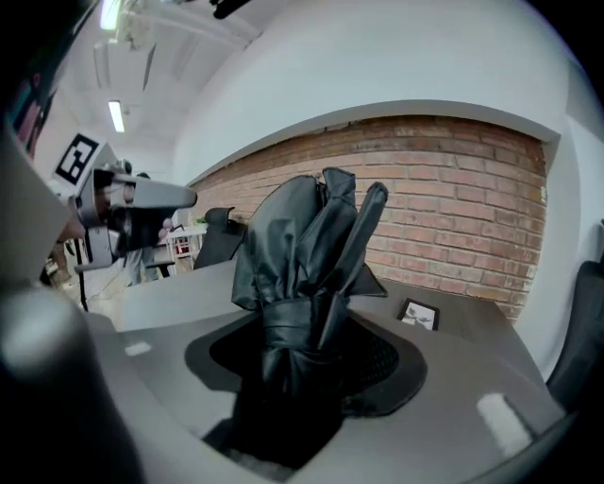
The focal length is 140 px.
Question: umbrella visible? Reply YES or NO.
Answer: YES

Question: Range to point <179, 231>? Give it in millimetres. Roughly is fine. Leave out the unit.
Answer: 1390

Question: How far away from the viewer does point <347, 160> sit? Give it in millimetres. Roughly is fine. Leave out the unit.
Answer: 560

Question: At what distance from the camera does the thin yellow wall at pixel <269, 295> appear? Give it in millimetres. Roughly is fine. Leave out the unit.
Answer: not in frame

